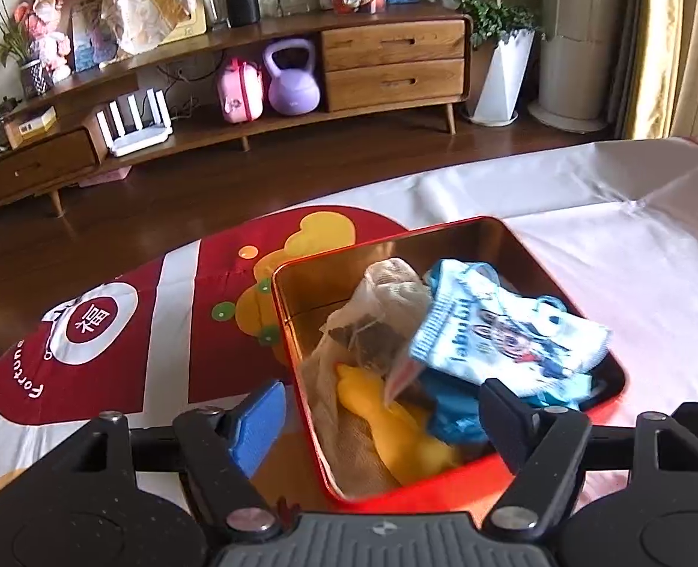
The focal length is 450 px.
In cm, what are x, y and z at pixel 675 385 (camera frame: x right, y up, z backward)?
(24.7, -8.0, -27.1)

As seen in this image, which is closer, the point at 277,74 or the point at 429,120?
the point at 277,74

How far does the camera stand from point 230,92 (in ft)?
4.52

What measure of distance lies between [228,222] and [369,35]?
755 millimetres

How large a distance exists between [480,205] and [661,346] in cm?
23.5

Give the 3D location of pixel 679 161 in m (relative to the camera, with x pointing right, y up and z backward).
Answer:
(0.401, 0.150, -0.426)

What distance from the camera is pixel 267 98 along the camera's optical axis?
1473 mm

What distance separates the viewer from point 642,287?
0.35 meters

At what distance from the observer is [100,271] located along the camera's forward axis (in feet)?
4.06

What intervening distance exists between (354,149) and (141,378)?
1390mm

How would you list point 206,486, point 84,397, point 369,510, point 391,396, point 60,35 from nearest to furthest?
point 206,486 < point 369,510 < point 391,396 < point 84,397 < point 60,35

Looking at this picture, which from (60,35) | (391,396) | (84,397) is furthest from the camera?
(60,35)

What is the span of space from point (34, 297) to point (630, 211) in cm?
152.6

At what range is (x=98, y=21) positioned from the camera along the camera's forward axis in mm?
1282

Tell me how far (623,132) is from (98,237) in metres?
1.97

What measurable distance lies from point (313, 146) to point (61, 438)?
4.910 ft

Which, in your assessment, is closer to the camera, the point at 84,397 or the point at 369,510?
the point at 369,510

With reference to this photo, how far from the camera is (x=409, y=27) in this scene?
1.31 metres

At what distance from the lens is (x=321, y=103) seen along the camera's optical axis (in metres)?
1.50

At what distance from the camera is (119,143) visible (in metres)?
1.45

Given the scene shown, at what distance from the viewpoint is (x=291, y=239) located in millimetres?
440

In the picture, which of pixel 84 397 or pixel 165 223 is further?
pixel 165 223

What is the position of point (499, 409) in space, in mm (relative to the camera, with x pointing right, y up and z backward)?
(42, -36, -119)
